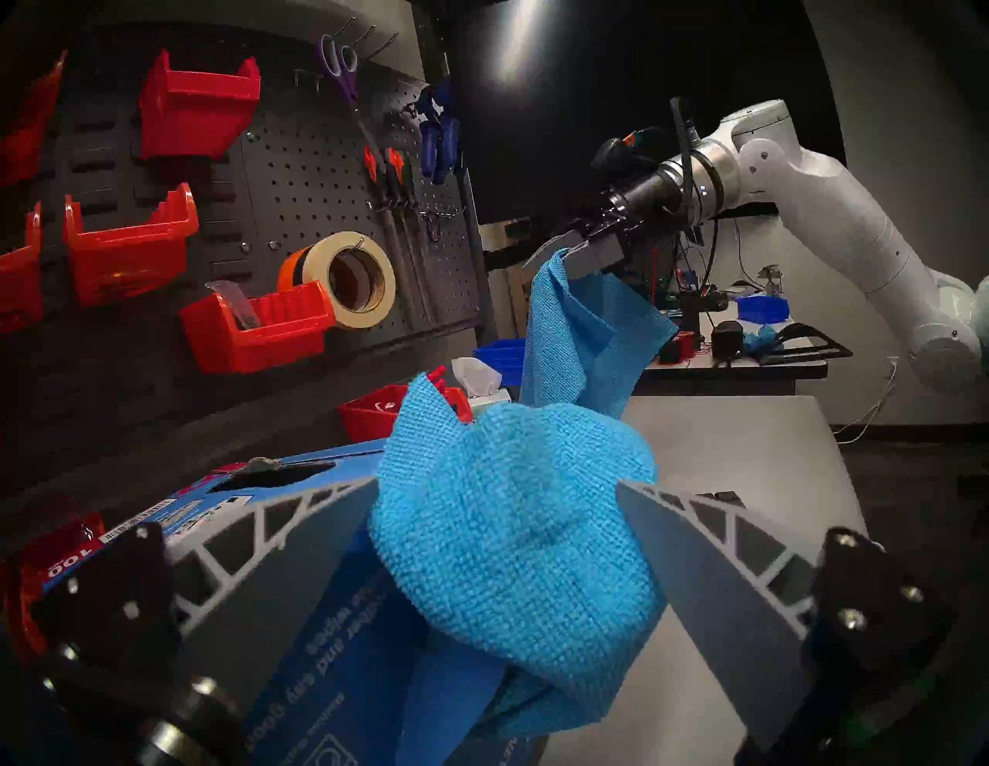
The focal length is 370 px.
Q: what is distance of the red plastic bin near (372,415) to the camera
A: 46.9 centimetres
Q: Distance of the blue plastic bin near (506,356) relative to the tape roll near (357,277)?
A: 33.5 centimetres
